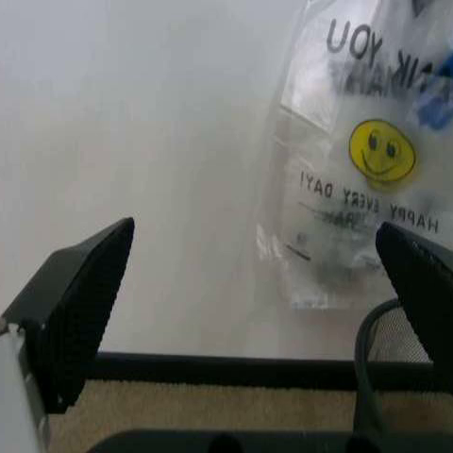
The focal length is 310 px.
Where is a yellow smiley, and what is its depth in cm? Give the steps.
Position in the image: (383, 153)
Edge pixels: (356, 127), (405, 176)
Size in pixels = sqrt((405 - 356)^2 + (176 - 127)^2) = 69 px
Physical size: about 9.8 cm
Distance from the camera = focal length * physical size / size in pixels = 310 * 9.8 / 69 = 44.0 cm
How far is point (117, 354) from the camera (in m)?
0.602
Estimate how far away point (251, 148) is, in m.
0.467
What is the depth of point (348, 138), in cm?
42.3
